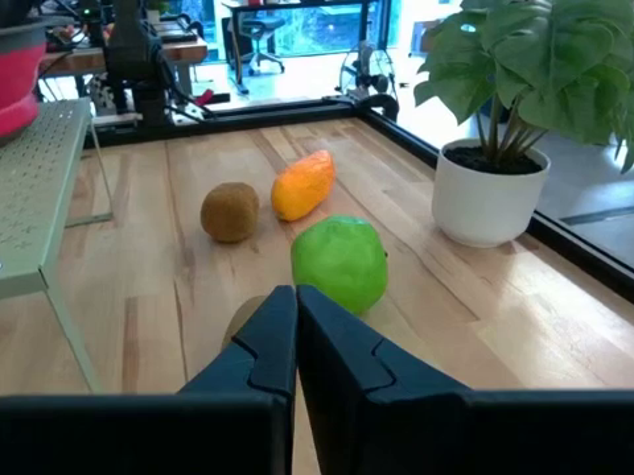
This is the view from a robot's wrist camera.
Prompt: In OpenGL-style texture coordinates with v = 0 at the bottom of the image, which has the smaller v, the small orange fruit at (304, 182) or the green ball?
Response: the green ball

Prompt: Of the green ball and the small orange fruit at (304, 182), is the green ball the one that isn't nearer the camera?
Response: no

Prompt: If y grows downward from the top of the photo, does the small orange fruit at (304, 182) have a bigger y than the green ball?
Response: no

